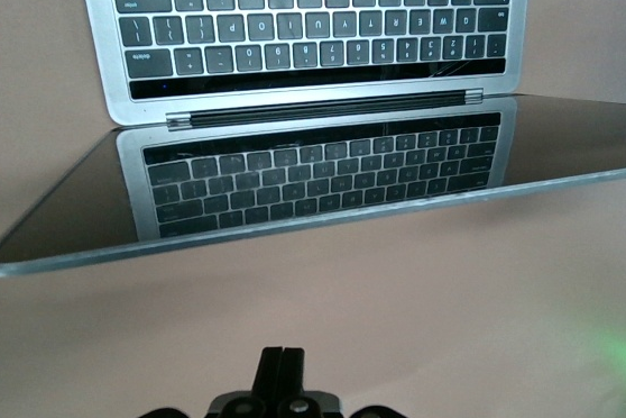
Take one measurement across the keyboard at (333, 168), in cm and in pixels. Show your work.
Actual span: about 17.7 cm
Opposite edges: (153, 193), (496, 147)
Span in the image = sqrt((496 - 153)^2 + (193 - 147)^2) = 346 px
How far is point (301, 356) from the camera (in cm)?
15.5
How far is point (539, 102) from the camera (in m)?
0.329
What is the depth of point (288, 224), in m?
0.157
